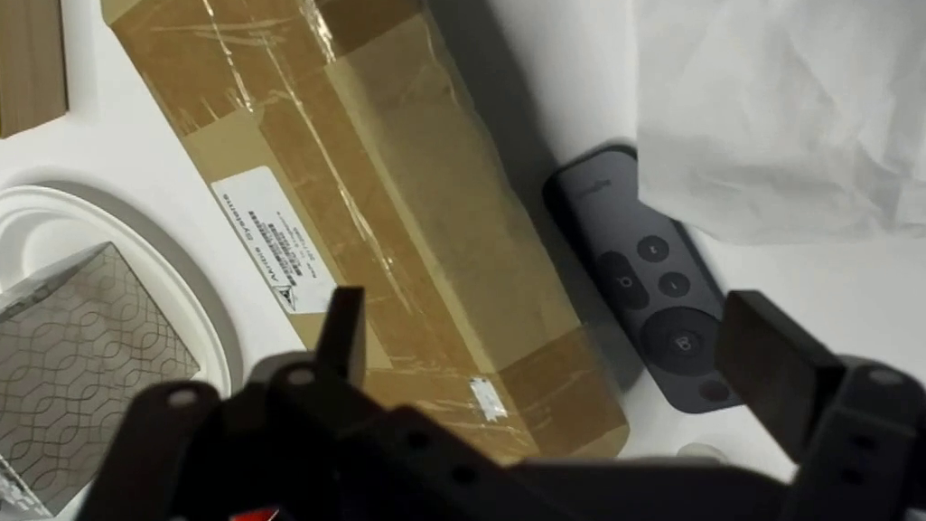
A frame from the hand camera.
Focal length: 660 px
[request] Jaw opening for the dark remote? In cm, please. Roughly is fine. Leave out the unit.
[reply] 5
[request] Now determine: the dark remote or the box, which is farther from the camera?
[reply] dark remote
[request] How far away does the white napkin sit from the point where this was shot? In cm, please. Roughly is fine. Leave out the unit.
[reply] 24
